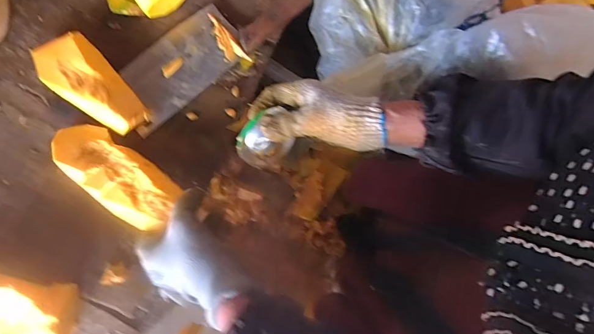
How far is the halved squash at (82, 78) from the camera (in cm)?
48.9
